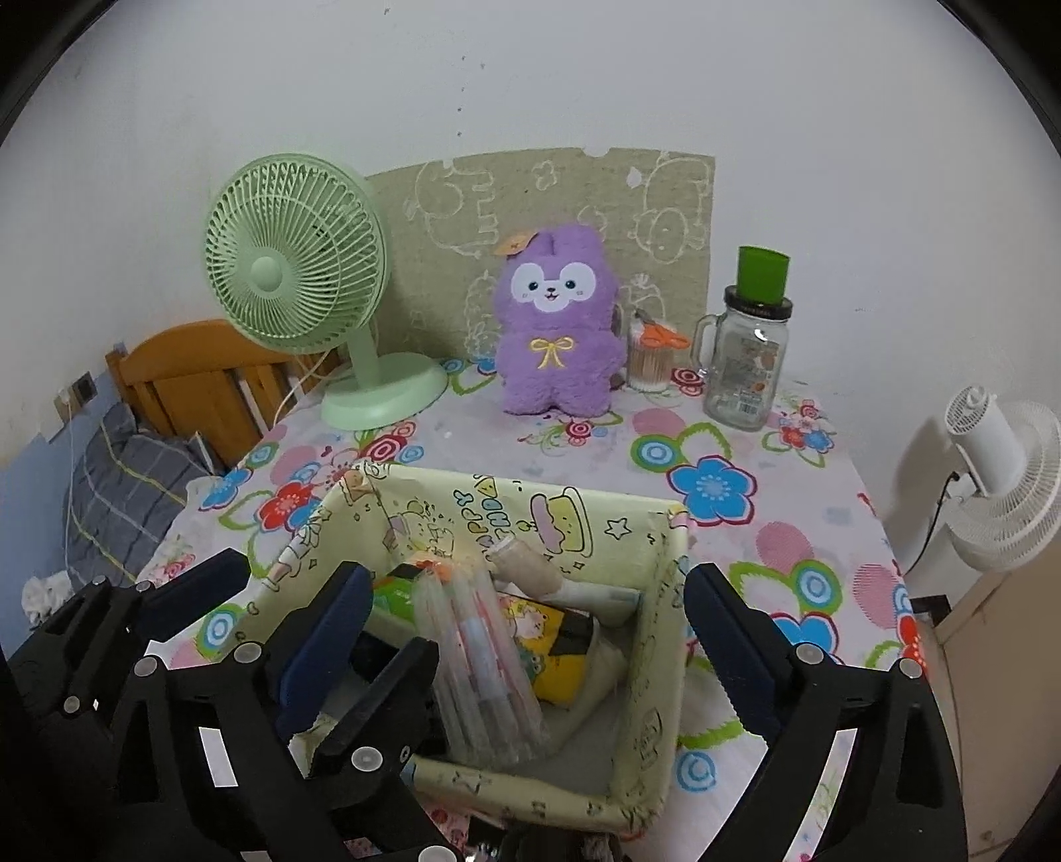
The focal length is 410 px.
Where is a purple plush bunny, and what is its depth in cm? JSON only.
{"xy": [561, 354], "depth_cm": 40.0}
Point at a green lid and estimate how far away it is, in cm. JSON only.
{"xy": [760, 267], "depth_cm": 29.9}
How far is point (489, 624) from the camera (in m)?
0.17
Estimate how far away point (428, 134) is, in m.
0.38
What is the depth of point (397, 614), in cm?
19.3
